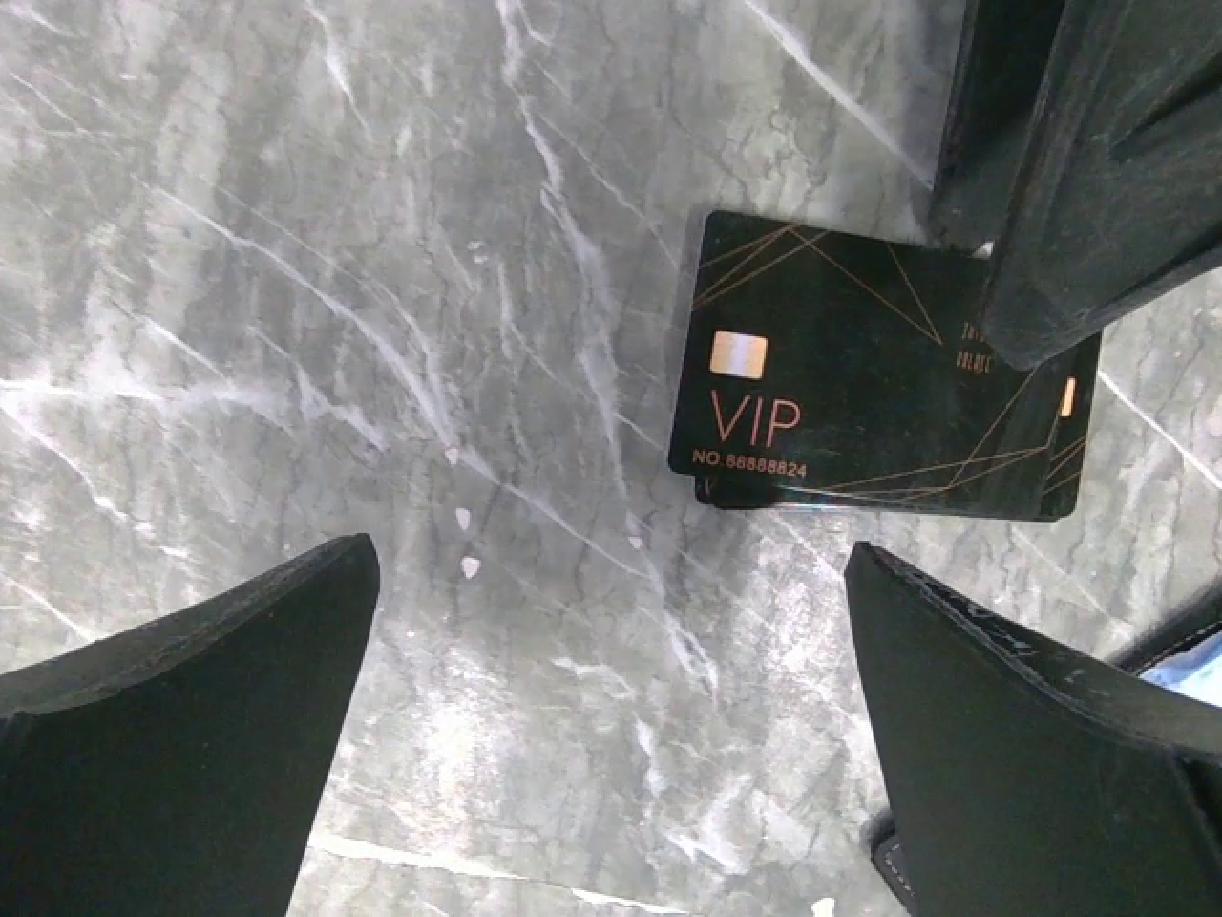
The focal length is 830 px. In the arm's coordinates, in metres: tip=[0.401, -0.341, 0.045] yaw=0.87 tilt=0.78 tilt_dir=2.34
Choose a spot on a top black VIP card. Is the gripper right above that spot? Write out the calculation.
Top black VIP card: at (856, 405)
Spot straight below the gripper: (601, 529)
Error right in the image ~ 0.054 m
Error up in the image ~ 0.027 m
Image right, in the arm's axes = (cos(yaw), sin(yaw)) = (cos(0.87), sin(0.87)) = (0.645, 0.764)
Image up, in the arm's axes = (-sin(yaw), cos(yaw)) = (-0.764, 0.645)
Move = error right * image right + error up * image up = 0.054 * (0.645, 0.764) + 0.027 * (-0.764, 0.645) = (0.014, 0.059) m
Target = tip + move = (0.401, -0.341) + (0.014, 0.059) = (0.415, -0.282) m
Length of the move = sqrt(0.014**2 + 0.059**2) = 0.061 m
Lined up (within 0.02 m)? 0.061 >= 0.02, so no
